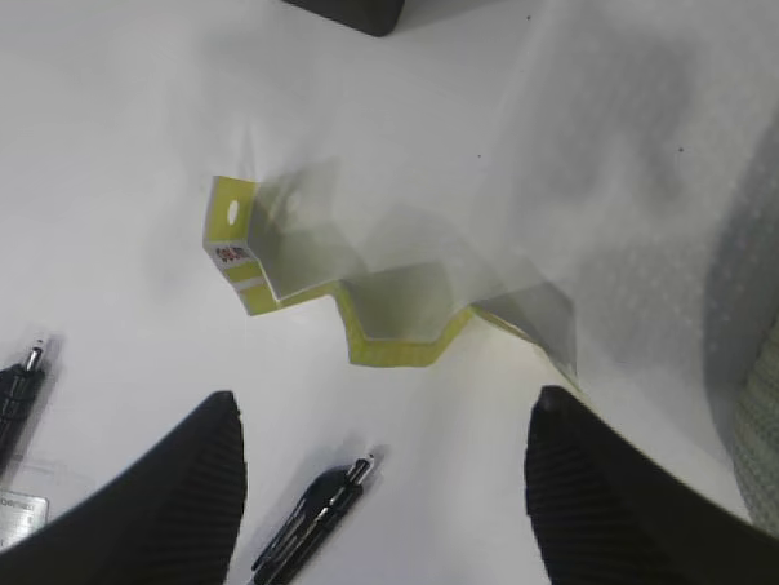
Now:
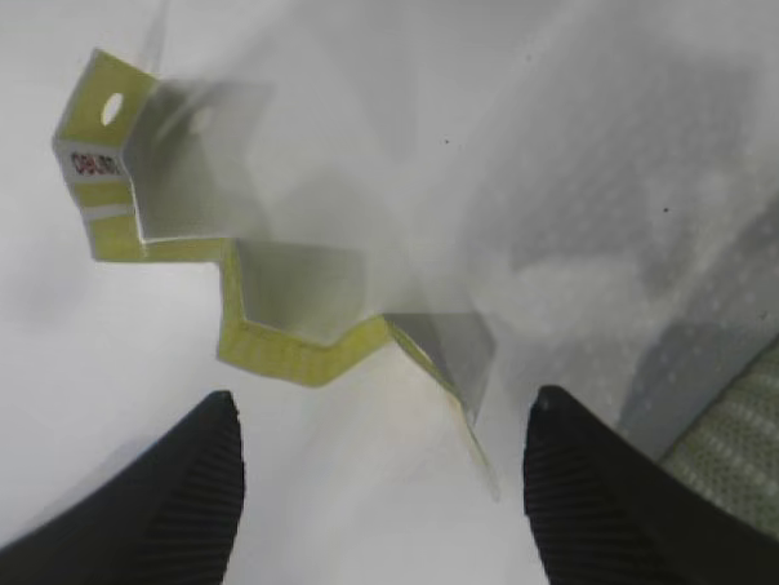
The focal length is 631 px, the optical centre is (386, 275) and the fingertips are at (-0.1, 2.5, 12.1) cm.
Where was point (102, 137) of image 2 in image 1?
[232, 233]
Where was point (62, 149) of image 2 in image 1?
[209, 247]
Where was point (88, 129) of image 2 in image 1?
[222, 231]
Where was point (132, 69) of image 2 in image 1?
[238, 181]
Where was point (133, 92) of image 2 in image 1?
[243, 196]
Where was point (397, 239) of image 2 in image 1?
[464, 242]
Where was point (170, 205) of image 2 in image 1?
[289, 268]
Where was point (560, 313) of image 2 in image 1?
[618, 261]
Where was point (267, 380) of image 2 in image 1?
[391, 368]
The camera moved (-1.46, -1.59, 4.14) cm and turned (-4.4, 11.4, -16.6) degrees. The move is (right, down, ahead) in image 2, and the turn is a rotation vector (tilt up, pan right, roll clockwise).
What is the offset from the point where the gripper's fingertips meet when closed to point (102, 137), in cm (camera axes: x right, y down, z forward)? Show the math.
In image 1: (232, 233)
Lens distortion: small
Without the rotation = (232, 233) rotated by (4.4, -11.4, 16.6) degrees = (117, 115)
Disparity in y = 115 - 137 = -22 px
Pixels from centre = 115 - 275 = -160 px
Depth = (focal length * move down - pixels from centre * move ahead) / disparity = (631 * (-1.59) - (-160) * 4.14) / (-22) = (-1003.29 - (-662.4)) / (-22) = -340.89 / (-22) = 15.5 cm
Right of the camera = (x - centre x) * depth / focal length = (102 - 386) * 15.5 / 631 = -7.0 cm
Down from the camera = (y - centre y) * depth / focal length = (137 - 275) * 15.5 / 631 = -3.4 cm
Offset = (right, down, depth) - fingertips = (-7.0, -3.4, 15.5) - (-0.1, 2.5, 12.1) = (-6.9, -5.9, 3.4) cm
If I closed now, would that point be between the fingertips? no
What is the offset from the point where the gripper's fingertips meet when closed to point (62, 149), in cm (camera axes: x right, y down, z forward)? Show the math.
In image 1: (209, 247)
Lens distortion: small, but there's too little parallax to triangulate reliably
Depth: about 12.9 cm
Right of the camera = (x - centre x) * depth / focal length = (62 - 386) * 12.9 / 631 = -6.6 cm
Down from the camera = (y - centre y) * depth / focal length = (149 - 275) * 12.9 / 631 = -2.6 cm
Offset = (right, down, depth) - fingertips = (-6.6, -2.6, 12.9) - (-0.1, 2.5, 12.1) = (-6.5, -5.1, 0.8) cm
If I closed now, would that point be between the fingertips? no
